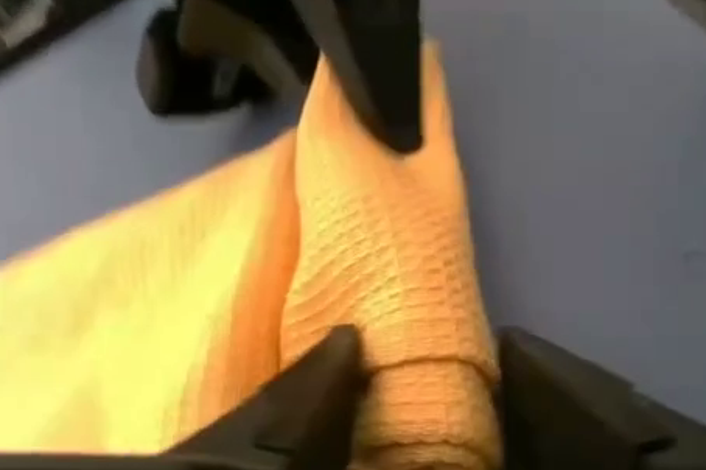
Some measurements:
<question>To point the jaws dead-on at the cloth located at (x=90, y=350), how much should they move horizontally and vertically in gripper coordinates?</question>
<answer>Left by 4.4 in and down by 1.2 in</answer>
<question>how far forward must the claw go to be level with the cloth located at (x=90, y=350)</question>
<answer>2.3 in</answer>
